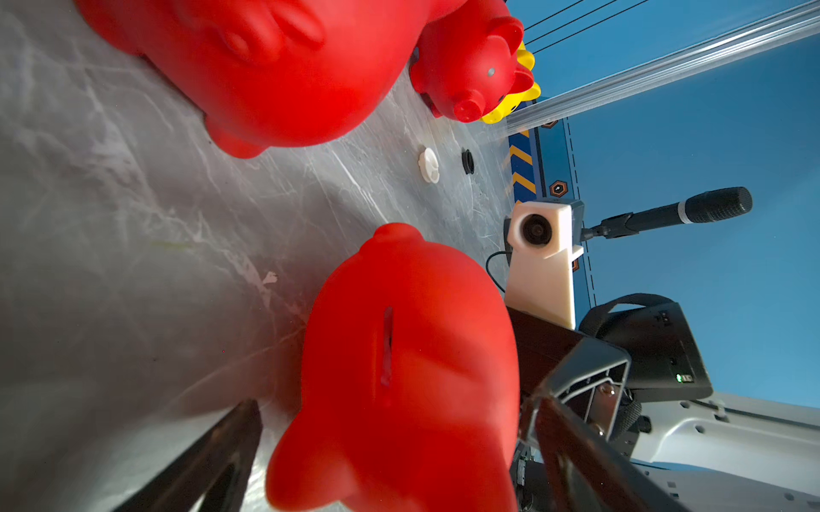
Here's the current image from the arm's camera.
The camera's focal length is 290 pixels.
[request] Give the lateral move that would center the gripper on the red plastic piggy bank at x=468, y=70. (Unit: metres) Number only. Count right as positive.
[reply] 0.063
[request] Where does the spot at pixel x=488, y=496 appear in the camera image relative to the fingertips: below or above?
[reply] below
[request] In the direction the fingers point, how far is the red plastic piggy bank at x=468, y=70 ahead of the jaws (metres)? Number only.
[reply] 0.249
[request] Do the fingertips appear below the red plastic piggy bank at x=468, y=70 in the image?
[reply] yes
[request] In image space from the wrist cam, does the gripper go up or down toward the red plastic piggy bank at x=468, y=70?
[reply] up
